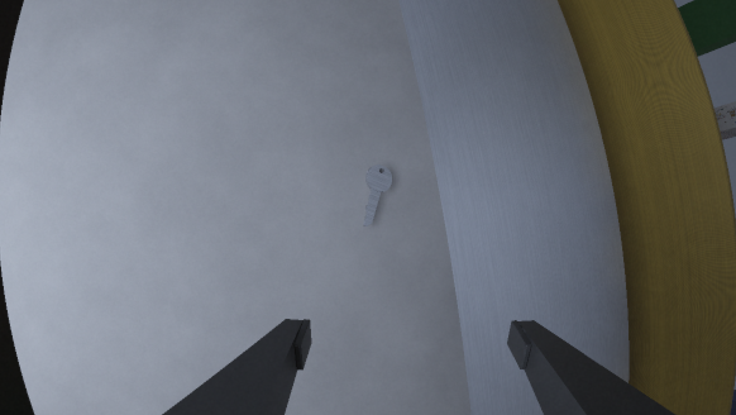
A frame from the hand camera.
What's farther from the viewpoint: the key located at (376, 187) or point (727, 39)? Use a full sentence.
Between the key located at (376, 187) and point (727, 39), the more distant from the lens is point (727, 39).
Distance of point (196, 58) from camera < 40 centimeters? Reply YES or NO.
YES
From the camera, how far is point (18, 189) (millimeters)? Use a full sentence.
From the viewpoint of this photo, point (18, 189) is 165 millimeters away.
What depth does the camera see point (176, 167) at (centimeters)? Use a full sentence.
From where the picture was taken, point (176, 167) is about 21.1 centimeters away.
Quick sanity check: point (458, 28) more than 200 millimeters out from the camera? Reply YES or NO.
YES
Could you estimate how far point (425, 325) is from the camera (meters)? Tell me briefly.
The depth of point (425, 325) is 0.263 meters.
